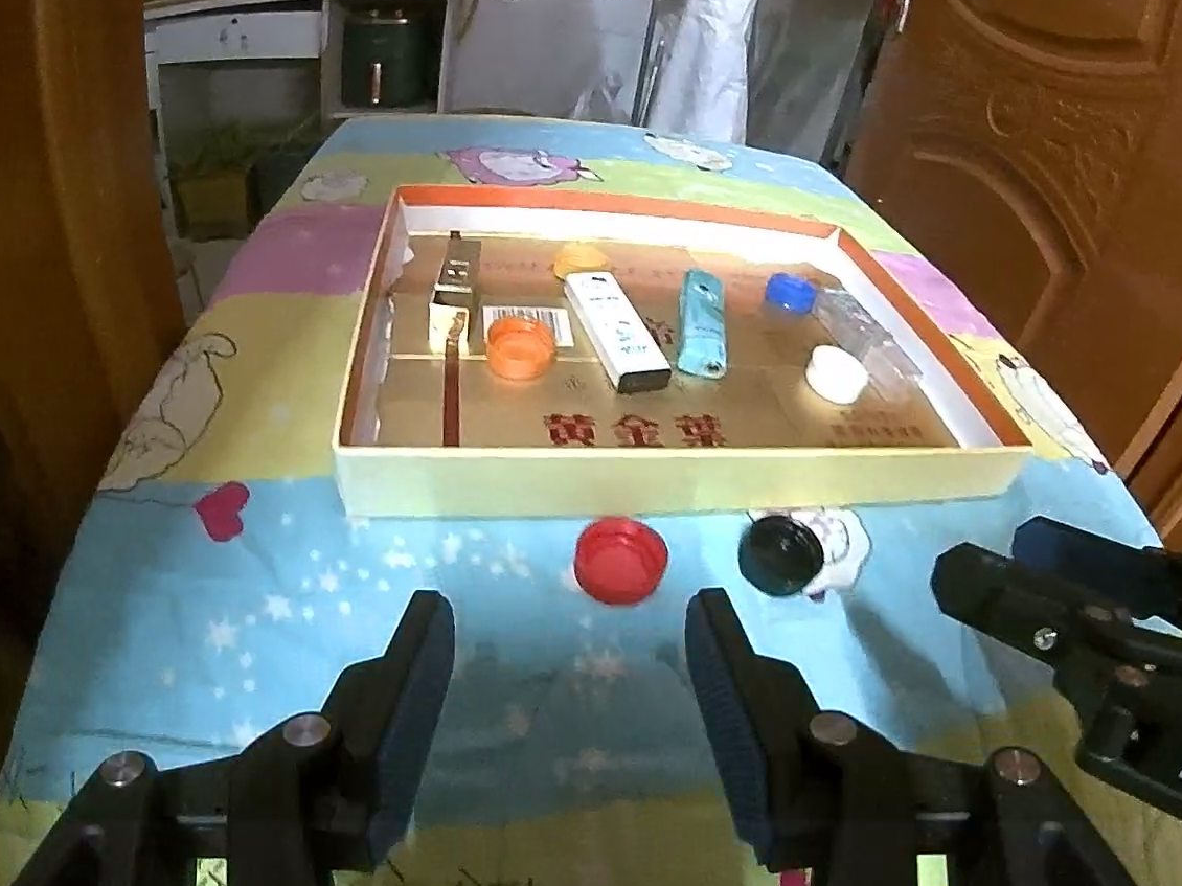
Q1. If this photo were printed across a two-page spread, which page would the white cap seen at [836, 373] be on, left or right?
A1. Right

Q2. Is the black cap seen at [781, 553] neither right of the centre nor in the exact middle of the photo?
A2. No

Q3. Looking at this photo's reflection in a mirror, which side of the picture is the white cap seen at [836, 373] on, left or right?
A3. Left

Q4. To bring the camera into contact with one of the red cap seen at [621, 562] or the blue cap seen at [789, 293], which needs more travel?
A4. The blue cap

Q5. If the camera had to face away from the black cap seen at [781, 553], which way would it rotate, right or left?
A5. Left

